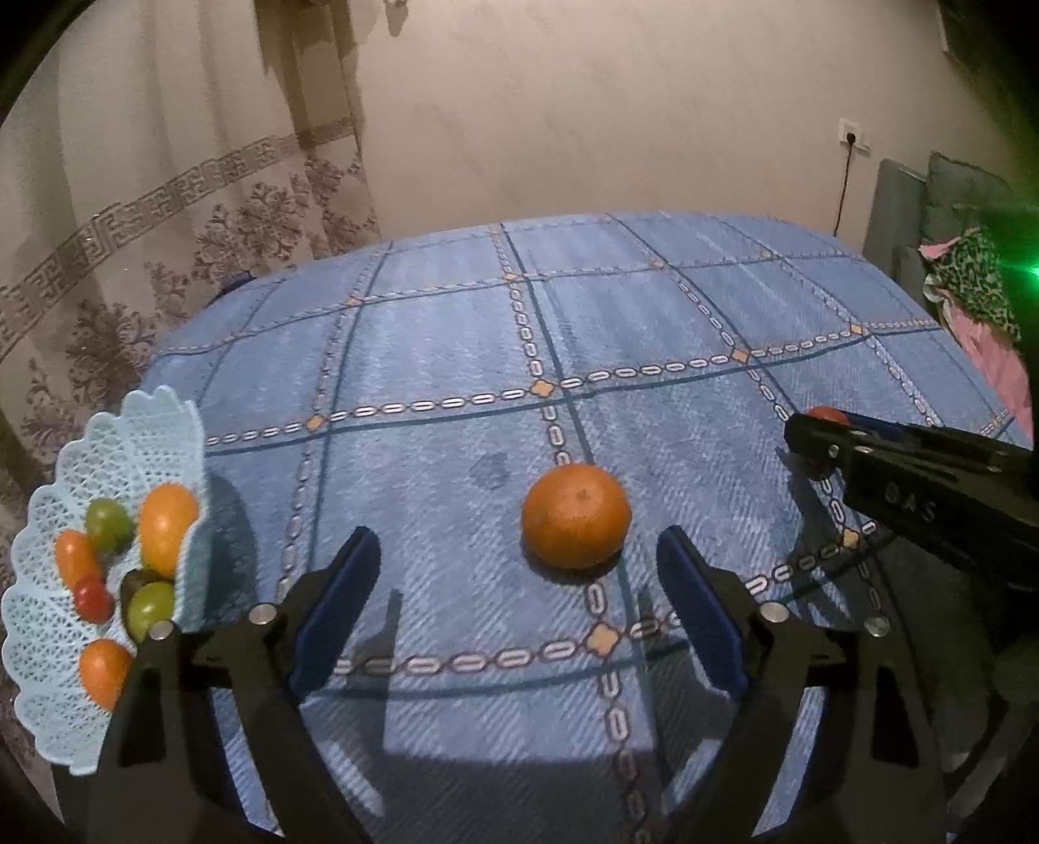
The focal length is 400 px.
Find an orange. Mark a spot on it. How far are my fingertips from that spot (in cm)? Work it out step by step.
Where the fingertips would meet: pixel (515, 530), depth ≈ 13.1 cm
Orange: pixel (575, 520), depth ≈ 12.9 cm
Forward = object depth − fingertip depth = 12.9 − 13.1 = -0.2 cm
Right of the fingertips ≈ 2.0 cm
Down from the fingertips ≈ -0.4 cm
Total distance = √(forward² + right² + down²) = √((-0.2)² + 2.0² + (-0.4)²) = 2.0 cm
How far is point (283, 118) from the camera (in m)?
0.541
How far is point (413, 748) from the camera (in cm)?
9.9
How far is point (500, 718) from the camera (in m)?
0.108
